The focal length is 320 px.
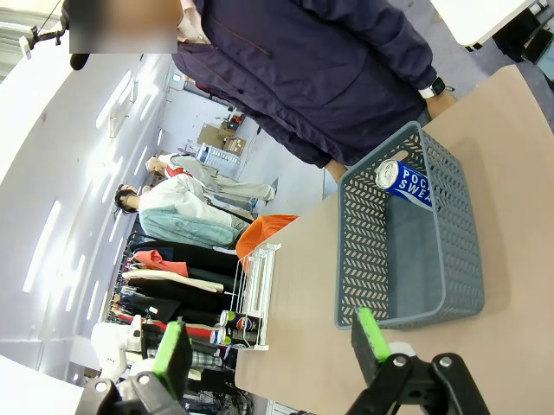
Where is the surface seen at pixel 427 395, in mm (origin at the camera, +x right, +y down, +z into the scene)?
(52, 60, 85)

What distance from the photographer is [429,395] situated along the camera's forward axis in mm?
85

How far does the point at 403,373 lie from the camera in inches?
3.40

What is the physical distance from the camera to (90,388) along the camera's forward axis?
80 millimetres

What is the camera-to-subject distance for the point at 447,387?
0.078m

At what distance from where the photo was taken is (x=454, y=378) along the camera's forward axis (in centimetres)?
7.9

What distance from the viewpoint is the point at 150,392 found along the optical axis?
0.270 feet

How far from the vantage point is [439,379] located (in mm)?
82

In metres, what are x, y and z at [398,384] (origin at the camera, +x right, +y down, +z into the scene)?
(0.039, 0.051, 0.083)

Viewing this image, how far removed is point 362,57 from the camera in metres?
0.558
